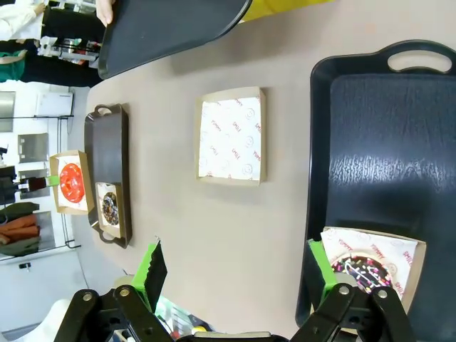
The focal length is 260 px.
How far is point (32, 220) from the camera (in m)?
2.913
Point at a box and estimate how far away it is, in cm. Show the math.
Pixel: (230, 126)
Opposite edges: (230, 90), (230, 184)
Apparent size = 184 - 90 = 94 px
Actual size ≈ 15.4 cm
Depth = focal length · actual size / apparent size = 260 · 15.4 / 94 = 42.6 cm
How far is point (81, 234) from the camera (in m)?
3.343
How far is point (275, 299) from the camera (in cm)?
39.8
